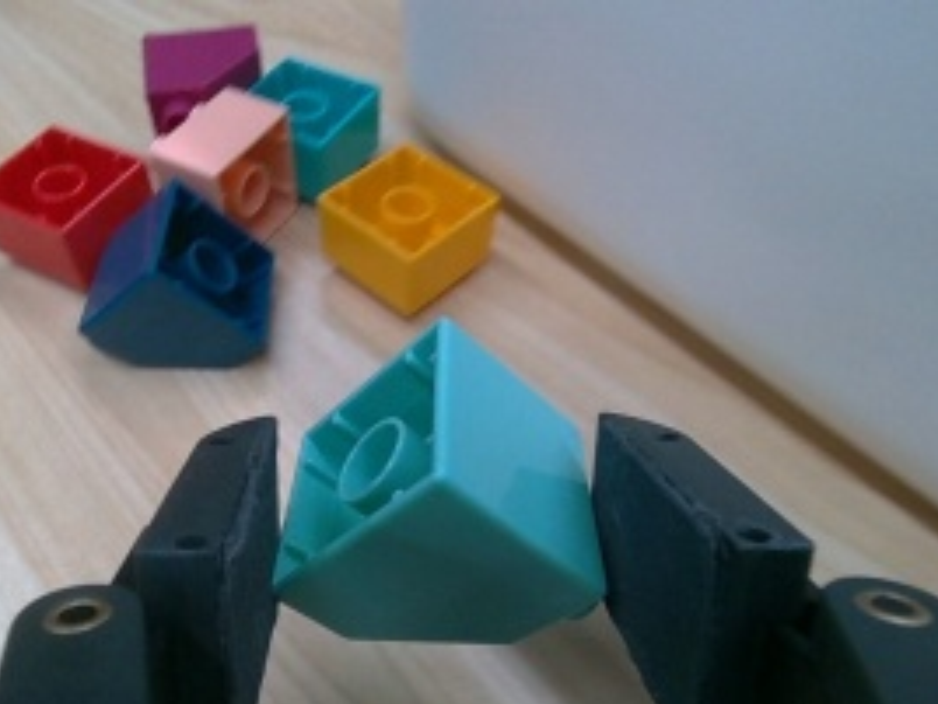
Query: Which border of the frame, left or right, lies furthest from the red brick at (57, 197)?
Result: Right.
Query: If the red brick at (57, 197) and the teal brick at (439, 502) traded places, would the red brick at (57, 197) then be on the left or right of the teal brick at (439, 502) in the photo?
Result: Right.
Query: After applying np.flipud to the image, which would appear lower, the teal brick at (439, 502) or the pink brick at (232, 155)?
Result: The pink brick.
